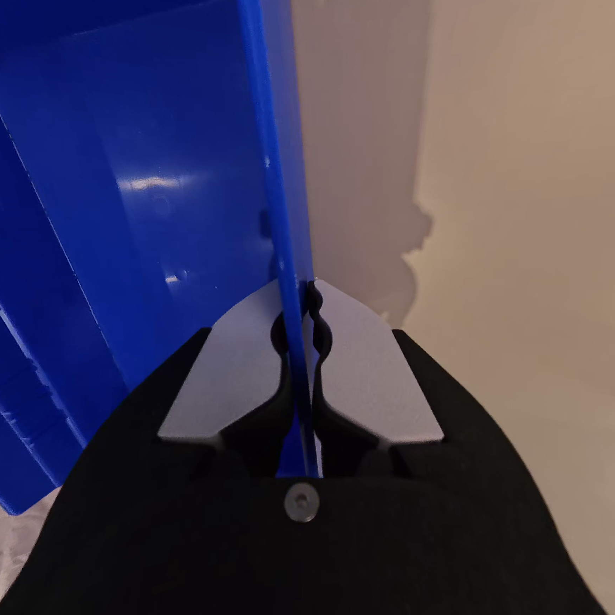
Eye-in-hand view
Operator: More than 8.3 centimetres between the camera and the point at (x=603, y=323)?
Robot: Yes
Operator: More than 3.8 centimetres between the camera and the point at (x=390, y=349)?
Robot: Yes
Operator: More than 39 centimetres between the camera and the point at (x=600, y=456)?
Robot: No
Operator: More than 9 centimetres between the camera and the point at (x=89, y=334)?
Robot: Yes
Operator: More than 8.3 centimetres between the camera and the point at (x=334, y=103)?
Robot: Yes
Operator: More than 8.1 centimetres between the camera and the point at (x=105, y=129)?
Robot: Yes
